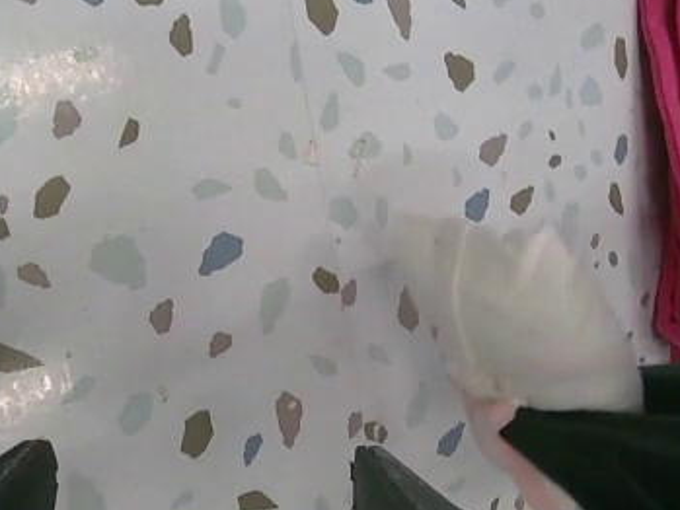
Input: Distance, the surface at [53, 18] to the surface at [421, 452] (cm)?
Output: approx 22.0 cm
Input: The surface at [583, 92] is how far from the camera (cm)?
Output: 39.6 cm, roughly.
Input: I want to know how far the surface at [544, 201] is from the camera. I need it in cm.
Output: Close to 37.7 cm.
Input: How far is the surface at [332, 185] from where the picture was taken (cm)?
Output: The surface at [332, 185] sits about 28.5 cm away.
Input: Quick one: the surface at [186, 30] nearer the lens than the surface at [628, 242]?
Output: yep
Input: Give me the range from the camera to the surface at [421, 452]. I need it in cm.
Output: Estimated at 32.3 cm.
